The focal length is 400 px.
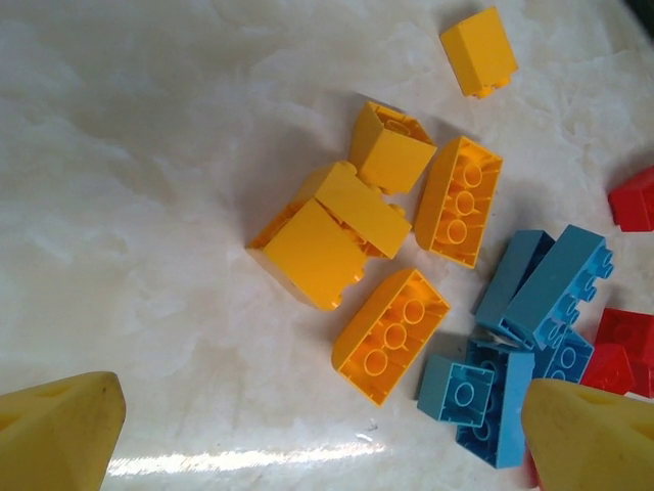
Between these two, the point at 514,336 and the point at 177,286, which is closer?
the point at 177,286

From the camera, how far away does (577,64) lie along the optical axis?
0.275 metres

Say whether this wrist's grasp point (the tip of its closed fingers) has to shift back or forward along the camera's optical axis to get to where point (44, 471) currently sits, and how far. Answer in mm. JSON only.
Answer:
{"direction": "back", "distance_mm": 24}

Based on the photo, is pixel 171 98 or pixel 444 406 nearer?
pixel 171 98

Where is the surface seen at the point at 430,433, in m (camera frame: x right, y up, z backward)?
(0.065, -0.108, -0.235)

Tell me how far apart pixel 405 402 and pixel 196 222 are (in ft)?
0.494

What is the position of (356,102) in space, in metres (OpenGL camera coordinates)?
(0.019, 0.076, -0.210)

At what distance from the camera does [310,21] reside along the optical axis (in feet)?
0.655

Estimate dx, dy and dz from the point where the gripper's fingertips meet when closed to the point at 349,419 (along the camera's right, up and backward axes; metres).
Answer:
(0.015, -0.057, -0.120)

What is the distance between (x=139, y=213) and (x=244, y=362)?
0.273 feet

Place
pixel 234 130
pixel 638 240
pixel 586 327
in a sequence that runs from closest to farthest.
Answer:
1. pixel 234 130
2. pixel 586 327
3. pixel 638 240

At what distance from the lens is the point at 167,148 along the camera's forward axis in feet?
0.576

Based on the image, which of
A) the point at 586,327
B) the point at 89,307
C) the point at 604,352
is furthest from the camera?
the point at 586,327

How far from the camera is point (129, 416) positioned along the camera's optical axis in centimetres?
17.2

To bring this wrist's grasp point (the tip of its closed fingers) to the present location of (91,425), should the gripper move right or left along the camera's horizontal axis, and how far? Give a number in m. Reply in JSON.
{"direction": "left", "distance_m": 0.048}

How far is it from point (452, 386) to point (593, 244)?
10.5 cm

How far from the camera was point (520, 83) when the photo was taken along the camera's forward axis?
0.255 meters

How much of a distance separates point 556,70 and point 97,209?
0.952 ft

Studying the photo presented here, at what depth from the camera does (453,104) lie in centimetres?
23.5

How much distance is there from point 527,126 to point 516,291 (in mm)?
111

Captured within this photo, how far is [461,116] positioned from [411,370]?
0.497ft

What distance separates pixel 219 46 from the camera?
183mm

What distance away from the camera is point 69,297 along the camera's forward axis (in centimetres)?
16.3

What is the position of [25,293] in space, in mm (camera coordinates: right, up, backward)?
(-117, -17, -157)

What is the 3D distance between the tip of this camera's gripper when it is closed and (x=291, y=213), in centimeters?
10.6

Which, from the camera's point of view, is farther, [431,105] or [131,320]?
[431,105]

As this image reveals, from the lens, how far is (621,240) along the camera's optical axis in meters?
0.299
